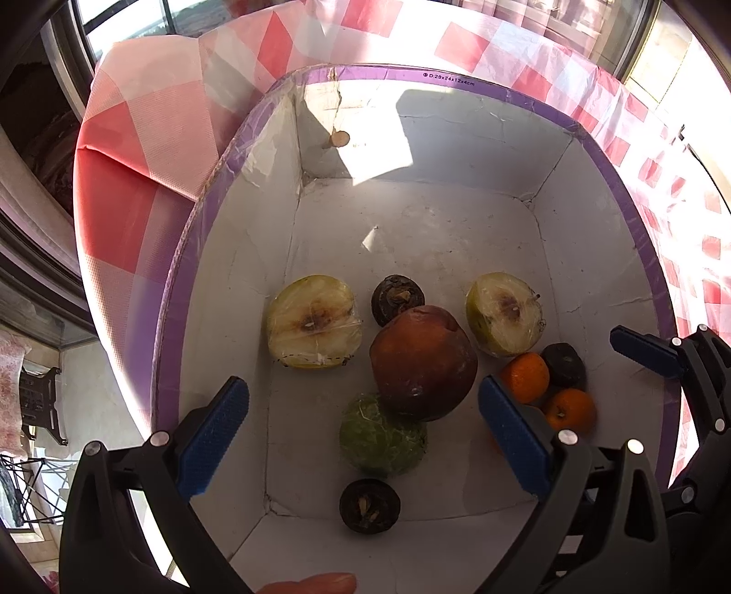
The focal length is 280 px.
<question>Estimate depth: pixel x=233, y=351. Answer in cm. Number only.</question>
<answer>14</answer>
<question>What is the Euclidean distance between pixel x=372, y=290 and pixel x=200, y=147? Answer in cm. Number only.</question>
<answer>16</answer>
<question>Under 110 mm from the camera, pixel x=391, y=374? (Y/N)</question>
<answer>N.</answer>
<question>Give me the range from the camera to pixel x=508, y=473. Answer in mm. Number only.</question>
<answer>167</answer>
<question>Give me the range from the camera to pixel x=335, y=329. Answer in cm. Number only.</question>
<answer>18</answer>
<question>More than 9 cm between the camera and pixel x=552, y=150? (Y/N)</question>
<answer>Y.</answer>
